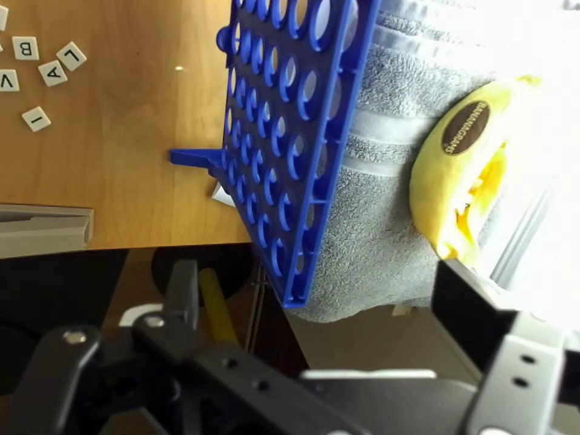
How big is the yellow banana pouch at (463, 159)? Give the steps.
Actual size ≈ 16.3 cm
Edge pixels: (431, 245), (493, 81)
Size in pixels = √((493 - 431)² + (245 - 81)²) = 175 px
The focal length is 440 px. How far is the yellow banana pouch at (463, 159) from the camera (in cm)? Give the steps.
Depth = focal length × actual size / size in pixels = 440 × 16.3 / 175 = 41.0 cm
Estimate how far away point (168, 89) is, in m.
0.434
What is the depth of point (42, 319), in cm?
145.4
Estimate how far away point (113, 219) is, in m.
0.496
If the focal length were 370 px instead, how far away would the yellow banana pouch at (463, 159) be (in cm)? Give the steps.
Depth = focal length × actual size / size in pixels = 370 × 16.3 / 175 = 34.5 cm
